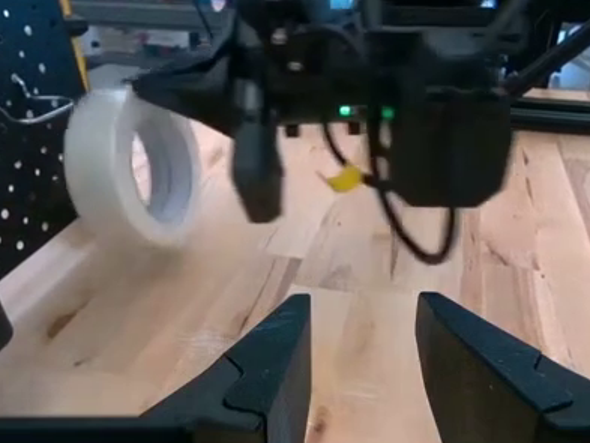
Is point <440, 226> less than 20 centimetres from the camera? (yes/no) No.
Any idea how far point <359, 204> is from point <225, 227>? 12.3 centimetres.
Work out how far point <156, 50> is from the camera's viewpoint. 260.6 centimetres.
What's the distance between point <276, 391> and point <589, 200>? 46.8 centimetres.
Estimate the distance from the camera to point <589, 200>. 43.8 centimetres.
